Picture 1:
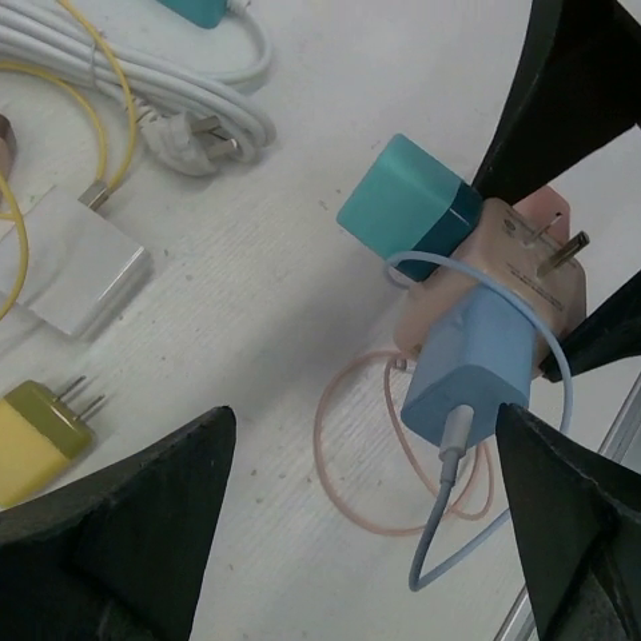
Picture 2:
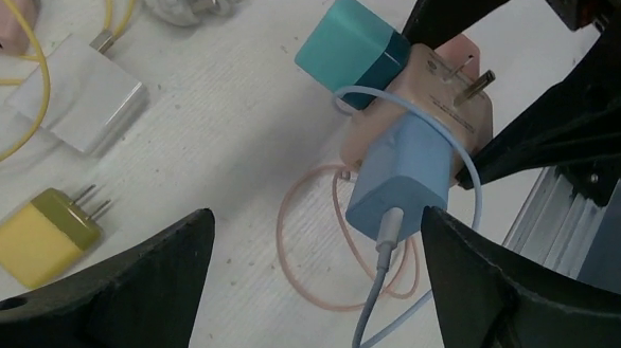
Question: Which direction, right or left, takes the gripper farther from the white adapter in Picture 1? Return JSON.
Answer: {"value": "right"}

